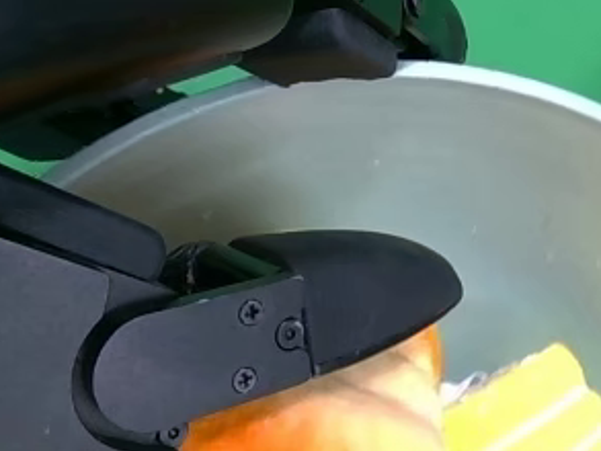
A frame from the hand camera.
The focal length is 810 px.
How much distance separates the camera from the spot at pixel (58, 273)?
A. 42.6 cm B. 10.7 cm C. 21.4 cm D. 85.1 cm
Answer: B. 10.7 cm
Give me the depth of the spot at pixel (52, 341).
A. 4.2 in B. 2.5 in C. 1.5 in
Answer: A. 4.2 in
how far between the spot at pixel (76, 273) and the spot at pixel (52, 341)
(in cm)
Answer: 0.9 cm
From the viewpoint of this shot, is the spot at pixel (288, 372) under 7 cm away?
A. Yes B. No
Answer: B. No
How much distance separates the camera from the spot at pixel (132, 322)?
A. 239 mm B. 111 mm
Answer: B. 111 mm
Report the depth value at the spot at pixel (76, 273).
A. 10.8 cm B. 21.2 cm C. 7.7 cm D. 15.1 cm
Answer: A. 10.8 cm
